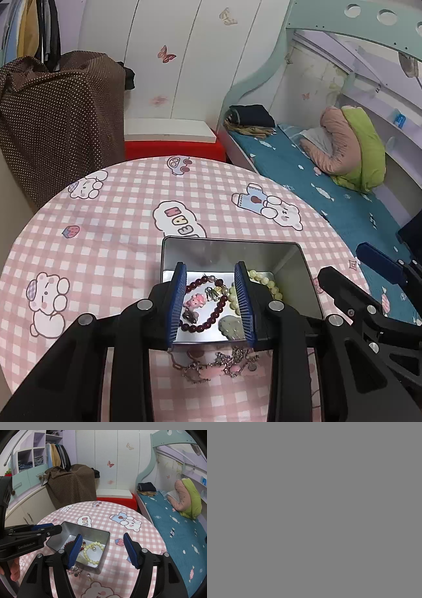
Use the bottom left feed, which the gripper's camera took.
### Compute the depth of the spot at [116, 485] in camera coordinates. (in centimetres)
146.0

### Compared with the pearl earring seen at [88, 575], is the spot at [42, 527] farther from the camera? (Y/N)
N.

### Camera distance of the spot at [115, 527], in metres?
0.291

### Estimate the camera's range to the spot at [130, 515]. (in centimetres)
34.1

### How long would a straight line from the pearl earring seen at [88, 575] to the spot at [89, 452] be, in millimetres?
1610

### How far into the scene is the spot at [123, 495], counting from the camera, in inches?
50.5

